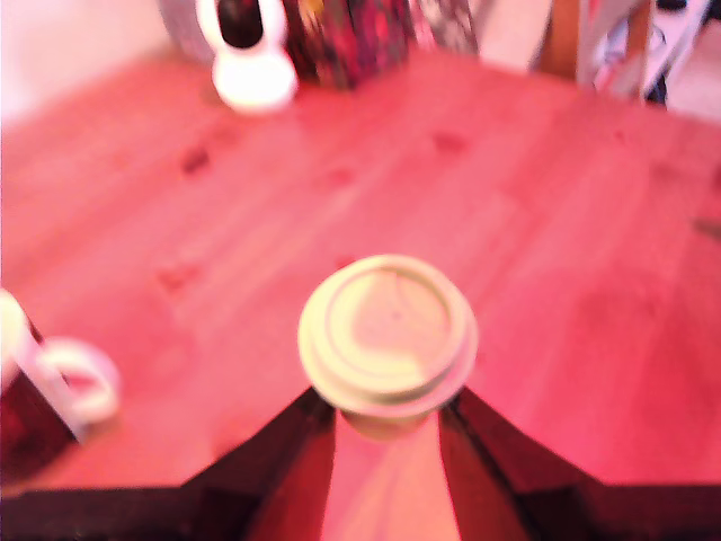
Question: Which of the two, the surface at (456, 183) or the surface at (611, 285), is further from the camera?
Answer: The farther one is the surface at (456, 183).

Question: Need the farther of the surface at (417, 32) and the surface at (348, 18) from the camera.
Answer: The surface at (417, 32) is the more distant one.

Question: If I'm looking through this camera, how far away is the surface at (436, 117)? Give it in millimetres.
Answer: Estimated at 504 mm.

